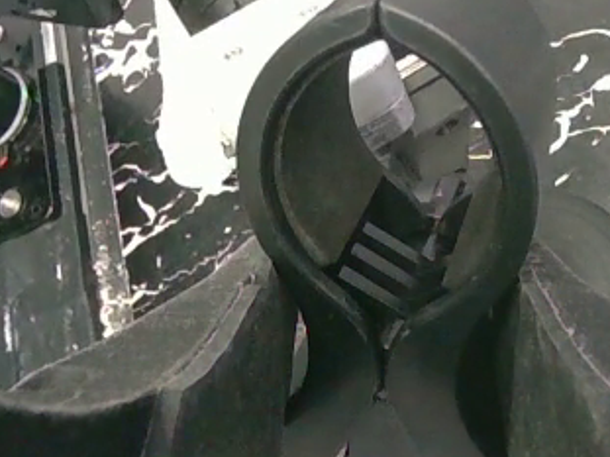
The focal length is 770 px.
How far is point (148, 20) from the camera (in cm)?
57.2
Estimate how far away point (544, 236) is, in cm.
42.5
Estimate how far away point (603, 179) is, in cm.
42.2
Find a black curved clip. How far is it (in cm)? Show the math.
Pixel: (401, 381)
Edges: (254, 228), (527, 254)
Apparent size = √((527 − 254)² + (254 − 228)²) = 274 px
Real size ≈ 4.0 cm
Depth = focal length × real size / apparent size = 770 × 4.0 / 274 = 11.2 cm
